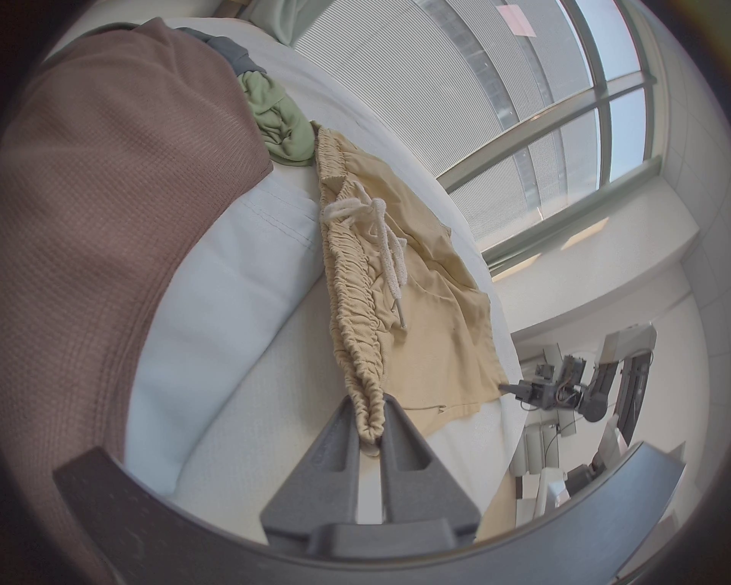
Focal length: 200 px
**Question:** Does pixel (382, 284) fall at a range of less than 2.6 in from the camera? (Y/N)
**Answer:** N

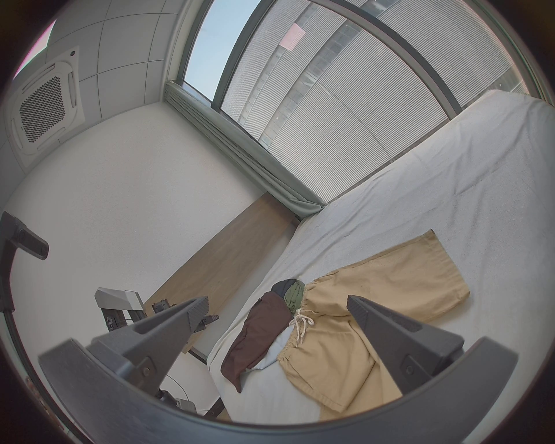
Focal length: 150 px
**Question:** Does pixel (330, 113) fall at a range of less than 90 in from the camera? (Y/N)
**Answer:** Y

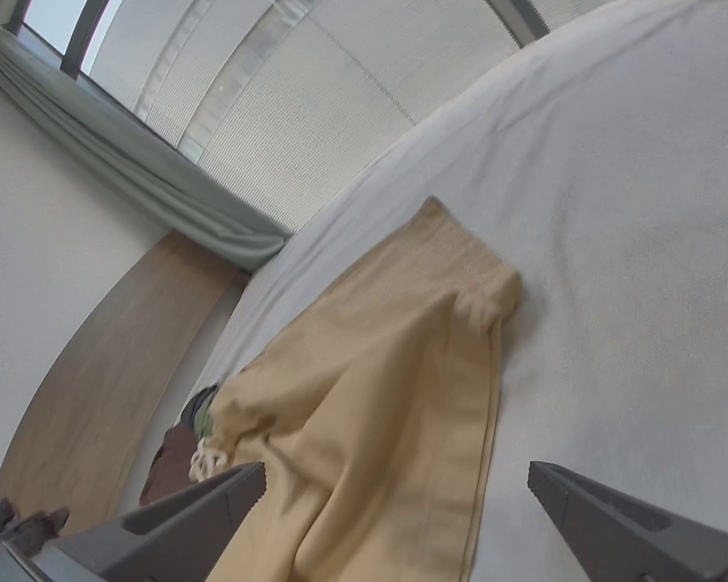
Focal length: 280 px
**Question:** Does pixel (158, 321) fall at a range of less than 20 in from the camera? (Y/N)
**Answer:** N

